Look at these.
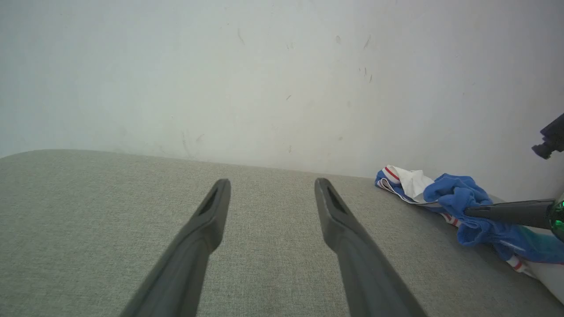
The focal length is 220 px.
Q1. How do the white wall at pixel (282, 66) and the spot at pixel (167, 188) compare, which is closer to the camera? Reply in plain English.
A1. The spot at pixel (167, 188) is in front.

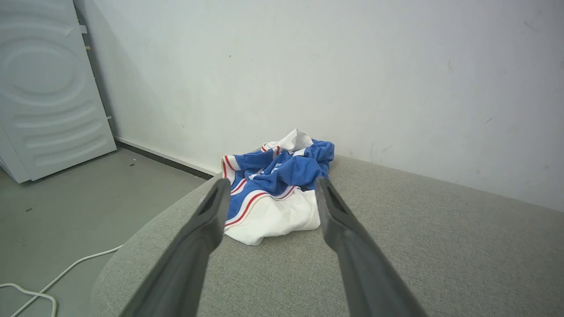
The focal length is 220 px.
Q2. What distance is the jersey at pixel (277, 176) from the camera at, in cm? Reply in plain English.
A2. The jersey at pixel (277, 176) sits about 35.8 centimetres away.

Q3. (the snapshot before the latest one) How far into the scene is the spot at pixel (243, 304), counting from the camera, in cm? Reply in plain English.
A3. 18.7 centimetres.

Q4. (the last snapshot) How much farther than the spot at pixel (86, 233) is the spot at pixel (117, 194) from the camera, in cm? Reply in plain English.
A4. by 22.7 centimetres

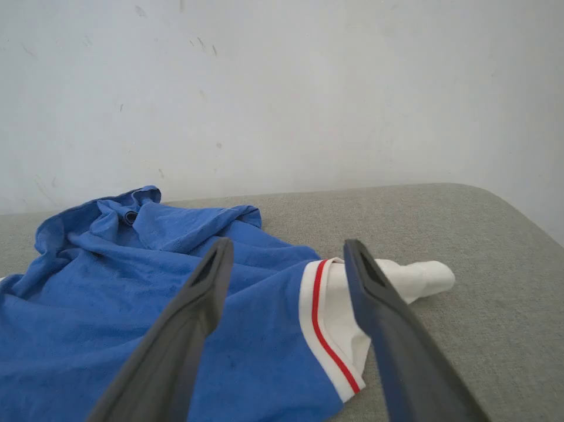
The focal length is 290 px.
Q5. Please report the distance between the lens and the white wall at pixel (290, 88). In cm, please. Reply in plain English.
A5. I'd estimate 46.5 centimetres.

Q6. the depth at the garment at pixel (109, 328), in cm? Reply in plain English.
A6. It's about 23.4 centimetres away.

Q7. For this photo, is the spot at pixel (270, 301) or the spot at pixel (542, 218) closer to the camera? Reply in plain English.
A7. The spot at pixel (270, 301), it seems.

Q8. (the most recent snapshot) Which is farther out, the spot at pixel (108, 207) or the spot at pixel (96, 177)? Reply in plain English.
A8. That's the spot at pixel (96, 177).

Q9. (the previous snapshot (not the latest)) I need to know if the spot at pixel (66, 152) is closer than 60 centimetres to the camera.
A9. No.

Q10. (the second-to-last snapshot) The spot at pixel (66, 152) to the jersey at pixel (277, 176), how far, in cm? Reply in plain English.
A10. Around 135.2 centimetres.

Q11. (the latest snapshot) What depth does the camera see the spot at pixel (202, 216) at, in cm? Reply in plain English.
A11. I'd estimate 35.6 centimetres.

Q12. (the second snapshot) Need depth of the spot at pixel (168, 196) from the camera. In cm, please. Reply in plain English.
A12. Close to 104.2 centimetres.

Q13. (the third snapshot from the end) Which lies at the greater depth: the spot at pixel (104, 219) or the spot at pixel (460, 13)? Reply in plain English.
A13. The spot at pixel (460, 13), I'd say.

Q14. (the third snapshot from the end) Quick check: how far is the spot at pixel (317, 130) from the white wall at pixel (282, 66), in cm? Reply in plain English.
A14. Approximately 17.5 centimetres.

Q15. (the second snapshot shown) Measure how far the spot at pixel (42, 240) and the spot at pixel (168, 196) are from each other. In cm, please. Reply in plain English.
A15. Close to 46.2 centimetres.

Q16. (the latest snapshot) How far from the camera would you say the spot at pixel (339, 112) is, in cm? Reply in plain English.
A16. 48.2 centimetres or so.

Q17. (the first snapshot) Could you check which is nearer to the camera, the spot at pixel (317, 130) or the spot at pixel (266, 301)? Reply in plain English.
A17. It looks like the spot at pixel (266, 301) is nearer.

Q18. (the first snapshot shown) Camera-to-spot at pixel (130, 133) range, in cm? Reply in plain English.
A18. Estimated at 51.2 centimetres.

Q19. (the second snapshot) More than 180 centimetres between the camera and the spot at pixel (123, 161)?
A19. No.

